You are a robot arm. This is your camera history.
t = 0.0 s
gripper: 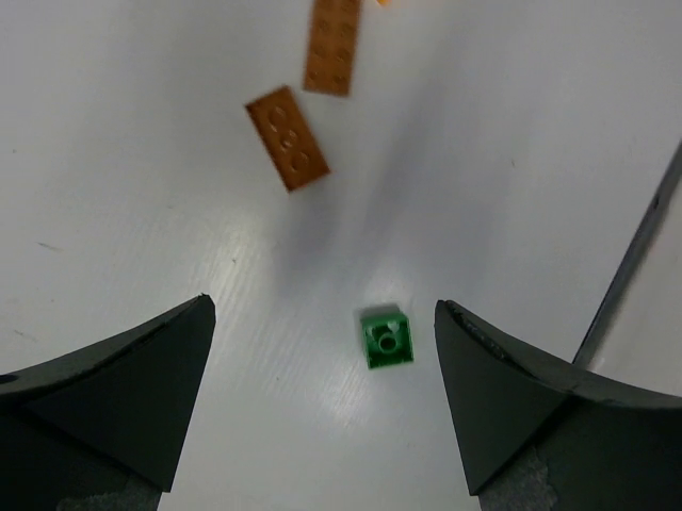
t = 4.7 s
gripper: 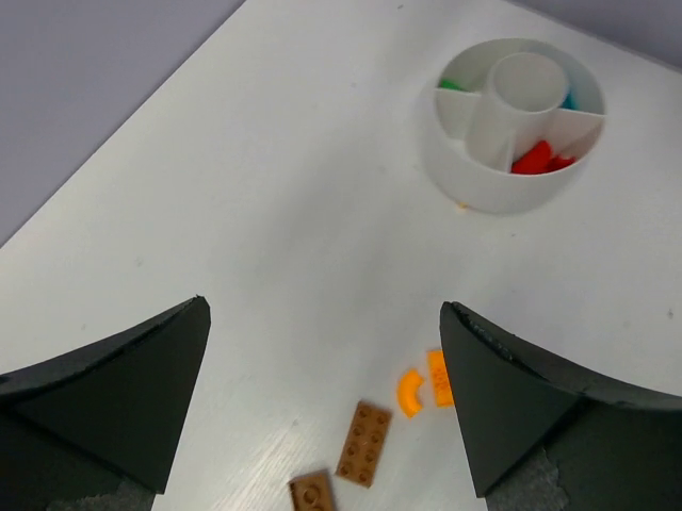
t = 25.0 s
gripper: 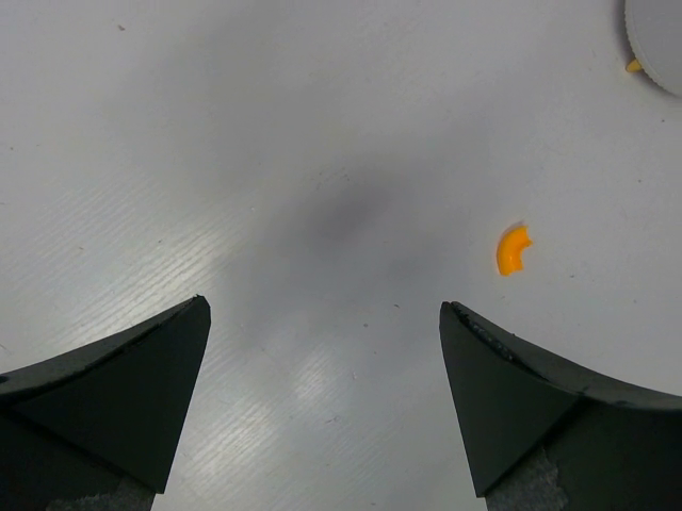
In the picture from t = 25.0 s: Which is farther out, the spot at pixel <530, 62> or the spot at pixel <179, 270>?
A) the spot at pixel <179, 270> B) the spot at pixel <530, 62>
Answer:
B)
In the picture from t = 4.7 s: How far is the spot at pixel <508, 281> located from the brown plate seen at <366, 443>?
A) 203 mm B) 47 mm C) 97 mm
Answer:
A)
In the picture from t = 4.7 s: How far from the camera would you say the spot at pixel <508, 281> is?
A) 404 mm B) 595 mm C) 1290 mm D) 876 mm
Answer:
A)
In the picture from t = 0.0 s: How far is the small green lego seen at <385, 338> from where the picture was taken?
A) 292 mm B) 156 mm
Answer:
A)
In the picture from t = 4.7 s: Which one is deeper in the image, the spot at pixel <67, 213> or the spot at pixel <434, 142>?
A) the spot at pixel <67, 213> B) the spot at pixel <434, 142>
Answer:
A)
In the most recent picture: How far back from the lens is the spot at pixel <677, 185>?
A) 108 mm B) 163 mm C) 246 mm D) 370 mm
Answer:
D)
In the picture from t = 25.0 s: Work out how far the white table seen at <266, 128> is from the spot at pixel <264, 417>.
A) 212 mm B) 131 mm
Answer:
A)
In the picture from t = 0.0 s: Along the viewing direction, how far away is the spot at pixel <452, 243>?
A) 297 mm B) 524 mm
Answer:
A)
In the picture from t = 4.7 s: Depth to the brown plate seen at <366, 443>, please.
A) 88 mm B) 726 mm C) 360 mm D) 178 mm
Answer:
C)
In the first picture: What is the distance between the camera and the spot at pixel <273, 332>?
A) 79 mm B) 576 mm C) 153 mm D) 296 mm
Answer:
D)
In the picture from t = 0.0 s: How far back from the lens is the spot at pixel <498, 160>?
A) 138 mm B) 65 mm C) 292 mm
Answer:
C)
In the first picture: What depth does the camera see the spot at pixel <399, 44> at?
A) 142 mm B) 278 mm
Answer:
B)
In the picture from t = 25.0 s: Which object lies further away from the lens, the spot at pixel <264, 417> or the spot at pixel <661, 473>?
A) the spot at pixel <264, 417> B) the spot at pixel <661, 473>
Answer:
A)
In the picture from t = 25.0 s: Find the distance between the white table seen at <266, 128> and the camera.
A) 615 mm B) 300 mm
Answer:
B)
